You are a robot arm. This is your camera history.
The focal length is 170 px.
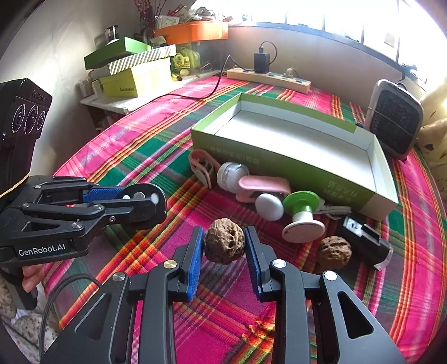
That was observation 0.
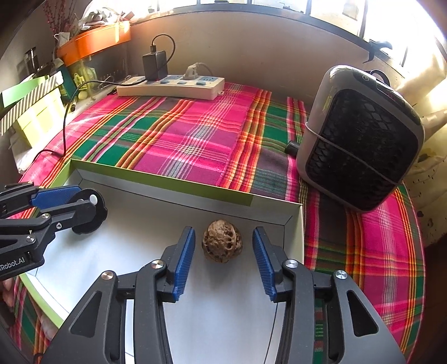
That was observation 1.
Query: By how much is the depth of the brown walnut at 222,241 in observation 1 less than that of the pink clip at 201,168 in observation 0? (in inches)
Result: 2.4 in.
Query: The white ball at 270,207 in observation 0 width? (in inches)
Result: 1.0 in.
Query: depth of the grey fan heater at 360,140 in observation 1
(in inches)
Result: 4.1 in.
